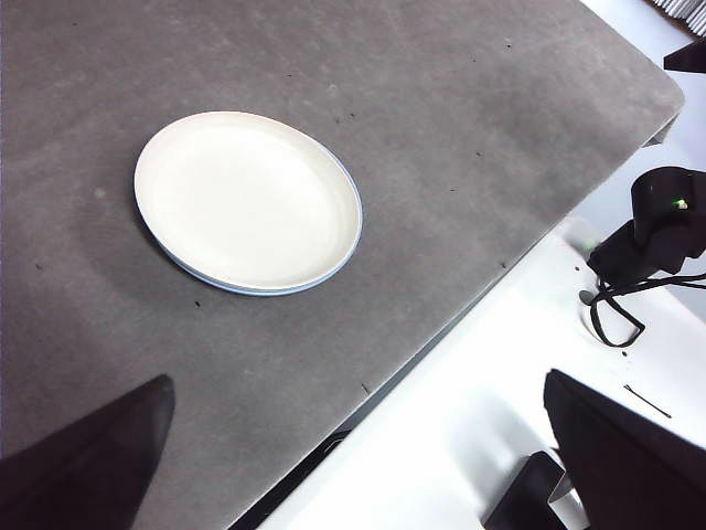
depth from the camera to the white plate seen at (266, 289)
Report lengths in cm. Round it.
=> 43 centimeters
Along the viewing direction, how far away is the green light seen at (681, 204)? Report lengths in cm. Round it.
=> 47 centimeters
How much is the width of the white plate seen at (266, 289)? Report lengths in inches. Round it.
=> 8 inches
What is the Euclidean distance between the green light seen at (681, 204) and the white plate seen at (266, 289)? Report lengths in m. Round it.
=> 0.39 meters
